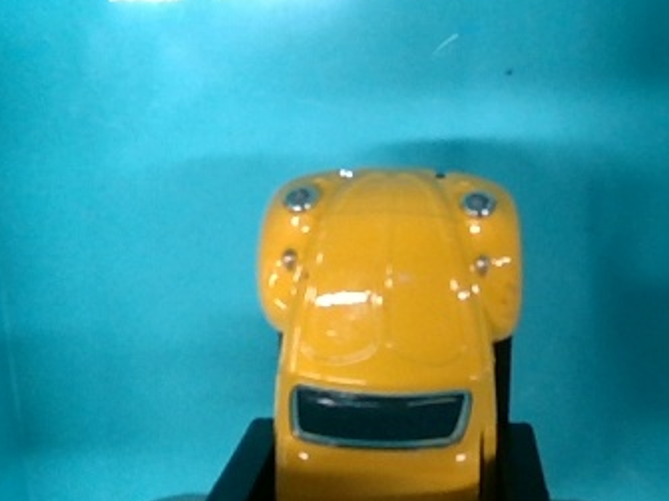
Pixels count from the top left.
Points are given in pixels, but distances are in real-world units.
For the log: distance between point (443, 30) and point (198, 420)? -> Somewhere around 12.6 centimetres.
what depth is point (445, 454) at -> The depth is 12.5 centimetres.
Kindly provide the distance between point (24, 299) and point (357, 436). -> The distance is about 12.9 centimetres.
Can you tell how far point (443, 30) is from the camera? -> 18.1 centimetres from the camera.
